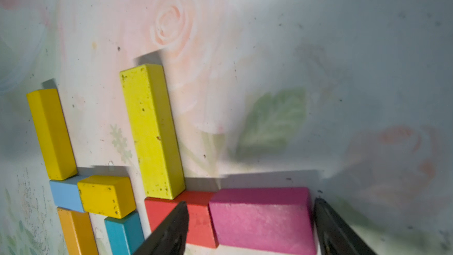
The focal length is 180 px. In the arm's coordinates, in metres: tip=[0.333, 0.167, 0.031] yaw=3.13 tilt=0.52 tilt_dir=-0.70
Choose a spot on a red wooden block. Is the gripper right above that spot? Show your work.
Red wooden block: pixel (201, 236)
Where the gripper would land: (250, 198)
Error right in the image ≈ -0.034 m
Error up in the image ≈ -0.034 m
Image right, in the arm's axes = (cos(yaw), sin(yaw)) = (cos(3.13), sin(3.13)) = (-1.000, 0.012)
Image up, in the arm's axes = (-sin(yaw), cos(yaw)) = (-0.012, -1.000)
Move = error right × image right + error up × image up = -0.034 × (-1.000, 0.012) + (-0.034) × (-0.012, -1.000) = (0.034, 0.034) m
Target = tip + move = (0.333, 0.167) + (0.034, 0.034) = (0.367, 0.201) m
Length of the move = √(0.034² + 0.034²) = 0.048 m
Lined up (within 0.02 m)? 0.048 ≥ 0.02, so no
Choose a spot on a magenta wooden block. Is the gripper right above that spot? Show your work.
Magenta wooden block: pixel (262, 219)
Where the gripper would land: (250, 198)
Error right in the image ≈ 0.008 m
Error up in the image ≈ -0.008 m
Image right, in the arm's axes = (cos(yaw), sin(yaw)) = (cos(3.13), sin(3.13)) = (-1.000, 0.012)
Image up, in the arm's axes = (-sin(yaw), cos(yaw)) = (-0.012, -1.000)
Move = error right × image right + error up × image up = 0.008 × (-1.000, 0.012) + (-0.008) × (-0.012, -1.000) = (-0.008, 0.008) m
Target = tip + move = (0.333, 0.167) + (-0.008, 0.008) = (0.325, 0.175) m
Length of the move = √((-0.008)² + 0.008²) = 0.011 m
Lined up (within 0.02 m)? 0.011 < 0.02, so yes
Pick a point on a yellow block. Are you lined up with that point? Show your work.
Yellow block: pixel (44, 103)
Where the gripper would land: (250, 198)
Error right in the image ≈ -0.225 m
Error up in the image ≈ 0.037 m
Image right, in the arm's axes = (cos(yaw), sin(yaw)) = (cos(3.13), sin(3.13)) = (-1.000, 0.012)
Image up, in the arm's axes = (-sin(yaw), cos(yaw)) = (-0.012, -1.000)
Move = error right × image right + error up × image up = -0.225 × (-1.000, 0.012) + 0.037 × (-0.012, -1.000) = (0.225, -0.040) m
Target = tip + move = (0.333, 0.167) + (0.225, -0.040) = (0.558, 0.127) m
Length of the move = √(0.225² + (-0.040)²) = 0.229 m
Lined up (within 0.02 m)? 0.229 ≥ 0.02, so no
